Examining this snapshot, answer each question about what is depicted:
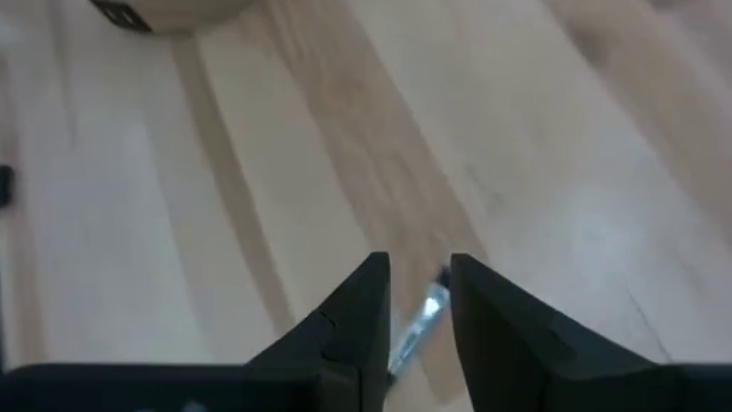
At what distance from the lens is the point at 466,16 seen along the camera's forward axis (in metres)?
0.24

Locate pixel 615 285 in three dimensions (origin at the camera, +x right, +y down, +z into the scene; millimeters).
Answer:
(103, 33, 188)

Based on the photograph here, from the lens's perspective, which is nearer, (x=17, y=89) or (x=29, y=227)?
(x=29, y=227)

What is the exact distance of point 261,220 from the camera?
0.742ft

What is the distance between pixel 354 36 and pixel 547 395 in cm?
22.6

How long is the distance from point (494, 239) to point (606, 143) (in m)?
0.07

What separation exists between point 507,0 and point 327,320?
0.22 meters

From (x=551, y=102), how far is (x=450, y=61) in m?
0.05

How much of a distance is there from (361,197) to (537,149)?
0.280 ft

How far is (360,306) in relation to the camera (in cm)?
7.8

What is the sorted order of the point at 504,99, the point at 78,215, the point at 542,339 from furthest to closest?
1. the point at 78,215
2. the point at 504,99
3. the point at 542,339

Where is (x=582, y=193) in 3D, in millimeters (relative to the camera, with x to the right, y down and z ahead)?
(96, -6, 201)

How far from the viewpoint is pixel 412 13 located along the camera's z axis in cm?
24.7

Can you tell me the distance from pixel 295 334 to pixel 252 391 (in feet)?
0.10

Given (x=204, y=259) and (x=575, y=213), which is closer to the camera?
(x=575, y=213)

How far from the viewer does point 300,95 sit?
0.801ft

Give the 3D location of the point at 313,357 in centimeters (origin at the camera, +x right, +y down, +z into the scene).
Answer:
(-0.7, 2.0, 6.1)

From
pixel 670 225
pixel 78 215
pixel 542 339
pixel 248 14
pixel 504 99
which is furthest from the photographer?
pixel 248 14

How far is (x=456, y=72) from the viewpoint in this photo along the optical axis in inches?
9.08

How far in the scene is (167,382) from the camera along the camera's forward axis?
3.7cm

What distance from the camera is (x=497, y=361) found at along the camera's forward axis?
0.08 meters

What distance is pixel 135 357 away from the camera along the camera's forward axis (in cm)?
21.7

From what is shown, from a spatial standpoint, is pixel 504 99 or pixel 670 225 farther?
pixel 504 99
